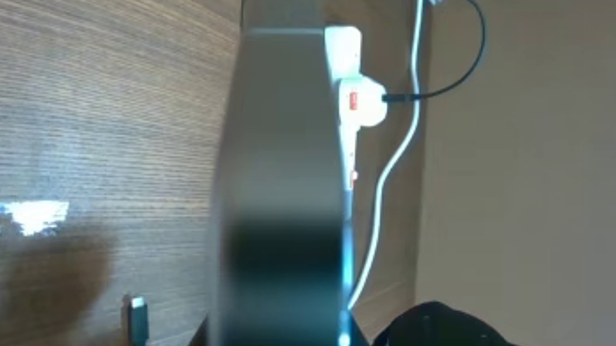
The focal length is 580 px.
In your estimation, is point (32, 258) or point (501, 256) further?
point (501, 256)

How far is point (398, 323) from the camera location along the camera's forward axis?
0.281 m

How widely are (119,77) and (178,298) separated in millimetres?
164

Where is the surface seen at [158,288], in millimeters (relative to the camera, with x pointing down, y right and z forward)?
(76, -100, 388)

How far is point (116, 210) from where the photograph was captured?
1.130 ft

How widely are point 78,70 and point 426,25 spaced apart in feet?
2.431

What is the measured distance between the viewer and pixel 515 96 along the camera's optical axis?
0.923 m

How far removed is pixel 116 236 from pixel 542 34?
793 mm

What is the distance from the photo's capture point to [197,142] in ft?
1.354

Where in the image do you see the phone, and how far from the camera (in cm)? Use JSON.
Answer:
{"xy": [281, 190], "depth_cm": 5.8}

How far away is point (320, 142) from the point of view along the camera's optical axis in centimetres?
6.3

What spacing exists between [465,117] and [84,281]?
748 mm

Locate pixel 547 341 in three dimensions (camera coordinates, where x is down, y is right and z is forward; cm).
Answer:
(24.8, 35.4, 89.5)

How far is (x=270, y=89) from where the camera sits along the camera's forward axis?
0.069m

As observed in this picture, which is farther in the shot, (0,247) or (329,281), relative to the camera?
(0,247)

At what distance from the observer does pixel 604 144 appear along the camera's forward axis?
87.1 cm

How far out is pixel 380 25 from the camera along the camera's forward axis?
750 mm

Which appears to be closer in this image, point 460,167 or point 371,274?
point 371,274
